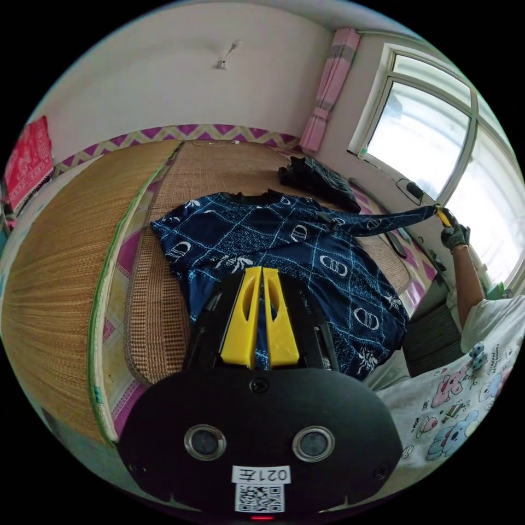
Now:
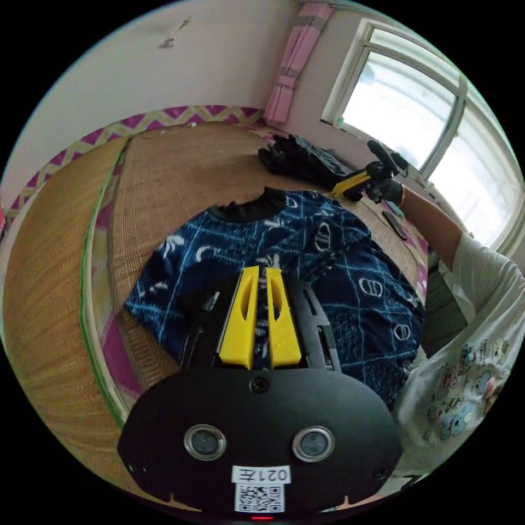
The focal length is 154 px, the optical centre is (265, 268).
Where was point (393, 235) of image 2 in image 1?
[387, 248]
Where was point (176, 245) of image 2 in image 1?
[194, 205]
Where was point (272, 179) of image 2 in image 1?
[280, 187]
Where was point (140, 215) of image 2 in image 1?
[179, 189]
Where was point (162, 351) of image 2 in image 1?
[159, 250]
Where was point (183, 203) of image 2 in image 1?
[208, 188]
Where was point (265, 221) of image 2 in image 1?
[257, 206]
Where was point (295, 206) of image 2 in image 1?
[287, 203]
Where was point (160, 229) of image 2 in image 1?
[189, 197]
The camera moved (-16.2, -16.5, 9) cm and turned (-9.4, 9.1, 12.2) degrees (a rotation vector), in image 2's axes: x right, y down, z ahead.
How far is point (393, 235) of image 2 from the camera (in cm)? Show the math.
Match in image 1: (387, 248)
Lens distortion: too large to triangulate
Depth by eye ≈ 59.6 cm
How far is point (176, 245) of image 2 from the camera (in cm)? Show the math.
Match in image 1: (194, 205)
Lens distortion: too large to triangulate
Depth by eye ≈ 28.2 cm
